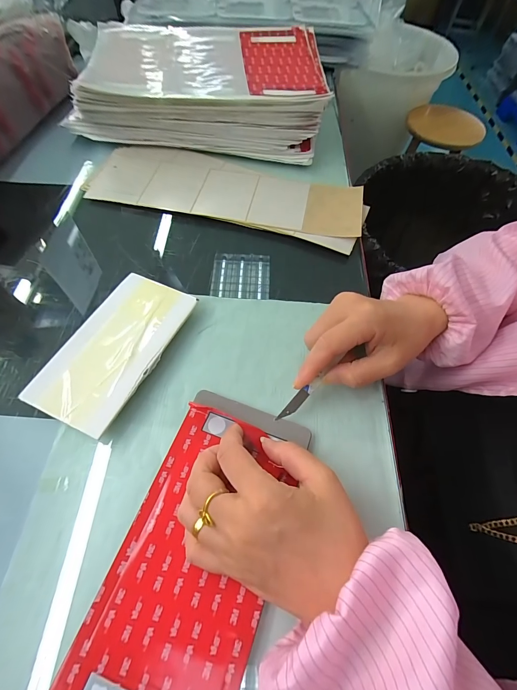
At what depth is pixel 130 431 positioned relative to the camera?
256 millimetres

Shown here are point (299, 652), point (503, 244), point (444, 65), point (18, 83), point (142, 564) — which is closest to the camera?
point (299, 652)

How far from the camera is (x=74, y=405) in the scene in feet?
0.824

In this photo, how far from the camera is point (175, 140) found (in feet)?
1.405

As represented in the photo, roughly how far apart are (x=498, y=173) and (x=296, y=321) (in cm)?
89.8

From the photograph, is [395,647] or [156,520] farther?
[156,520]

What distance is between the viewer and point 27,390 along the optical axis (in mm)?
257

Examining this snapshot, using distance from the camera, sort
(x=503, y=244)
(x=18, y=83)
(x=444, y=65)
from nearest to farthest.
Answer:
(x=503, y=244), (x=18, y=83), (x=444, y=65)

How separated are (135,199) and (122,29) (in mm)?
322

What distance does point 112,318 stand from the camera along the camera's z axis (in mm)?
290

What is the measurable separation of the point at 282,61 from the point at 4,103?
37.5cm

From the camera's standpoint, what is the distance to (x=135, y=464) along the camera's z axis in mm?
245

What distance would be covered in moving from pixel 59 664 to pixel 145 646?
4.9 centimetres

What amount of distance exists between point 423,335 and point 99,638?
30.8 centimetres

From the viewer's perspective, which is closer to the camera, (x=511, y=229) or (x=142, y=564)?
(x=142, y=564)

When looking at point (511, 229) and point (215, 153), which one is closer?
point (511, 229)

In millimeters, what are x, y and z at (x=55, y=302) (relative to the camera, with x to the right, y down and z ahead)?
(-837, -176, 1293)

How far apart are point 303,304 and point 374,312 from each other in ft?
0.332

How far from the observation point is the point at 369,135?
132.0 cm

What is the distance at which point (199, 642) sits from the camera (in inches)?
7.42

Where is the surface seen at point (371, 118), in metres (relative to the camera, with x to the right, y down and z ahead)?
(0.446, -0.892, 1.235)

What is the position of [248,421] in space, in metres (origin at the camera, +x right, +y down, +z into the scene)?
(-0.008, 0.062, 0.255)

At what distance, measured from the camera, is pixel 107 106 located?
38.9 cm
